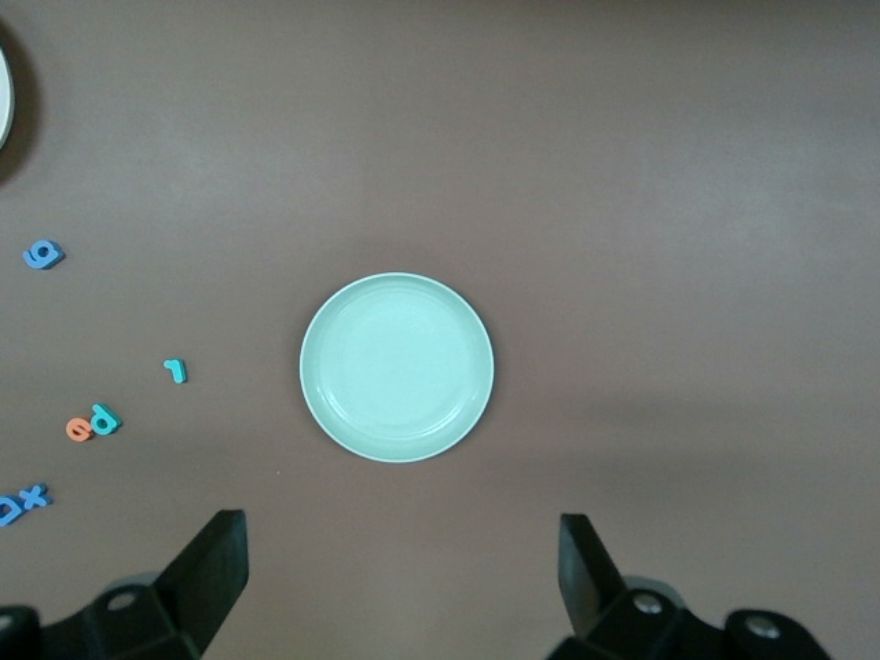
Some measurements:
Relative to my fingers, the green plate seen at (395,358) is on my left.
The approach-axis offset between the TCP and the green plate seen at (395,358) is 401 mm.
